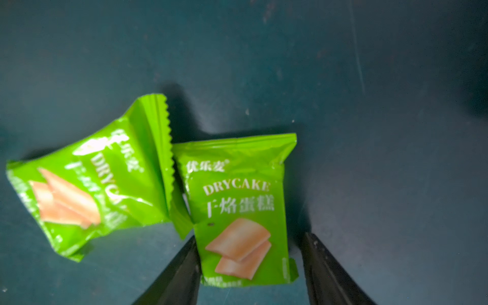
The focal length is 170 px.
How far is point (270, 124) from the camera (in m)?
0.083
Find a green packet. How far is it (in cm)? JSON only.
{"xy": [231, 170], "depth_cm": 7.3}
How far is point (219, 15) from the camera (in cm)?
7.1
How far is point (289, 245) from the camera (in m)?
0.101
